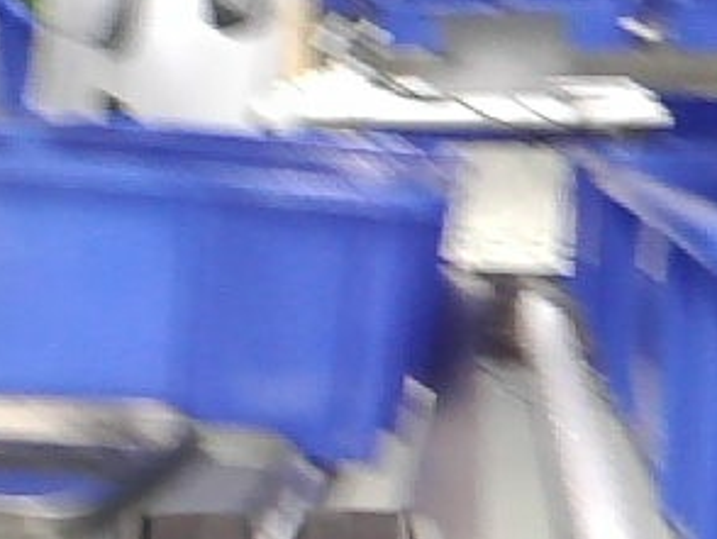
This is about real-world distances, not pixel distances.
| dist pixel column 362, row 413 to pixel column 442, row 210 | 5.0 inches |
| pixel column 442, row 210 depth | 27.5 inches |
| pixel column 362, row 413 z-depth | 27.9 inches |
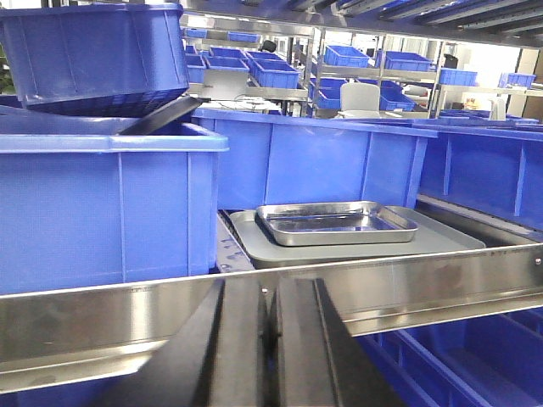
| dist the brushed-steel rack beam @ column 407, row 287 to the wider grey tray @ column 441, row 238 | 7.4 inches |
| the big blue bin @ column 101, row 212 depth | 16.5 inches |
| the brushed-steel rack beam @ column 407, row 287 z-depth | 21.1 inches |
